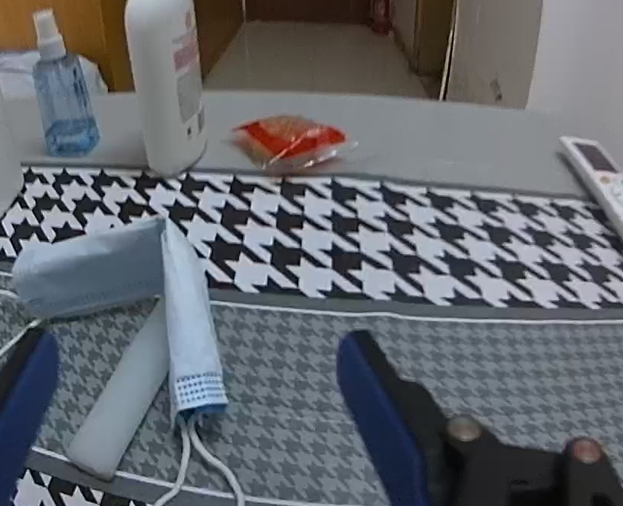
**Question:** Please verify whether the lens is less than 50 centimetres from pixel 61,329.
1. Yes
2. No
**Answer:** 1

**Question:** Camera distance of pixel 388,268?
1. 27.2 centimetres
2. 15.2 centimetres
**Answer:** 1

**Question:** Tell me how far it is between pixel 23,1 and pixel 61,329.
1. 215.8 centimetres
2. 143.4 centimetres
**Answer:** 2

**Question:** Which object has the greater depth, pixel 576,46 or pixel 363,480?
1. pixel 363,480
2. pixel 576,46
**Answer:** 2

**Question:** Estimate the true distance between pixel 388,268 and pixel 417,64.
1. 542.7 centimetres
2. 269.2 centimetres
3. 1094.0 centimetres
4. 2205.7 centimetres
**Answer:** 2

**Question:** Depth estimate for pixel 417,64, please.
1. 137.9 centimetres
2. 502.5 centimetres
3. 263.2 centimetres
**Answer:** 3

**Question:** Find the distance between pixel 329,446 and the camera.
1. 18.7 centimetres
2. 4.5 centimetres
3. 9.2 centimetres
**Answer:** 1

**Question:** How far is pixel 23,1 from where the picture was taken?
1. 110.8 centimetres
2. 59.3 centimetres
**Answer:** 1

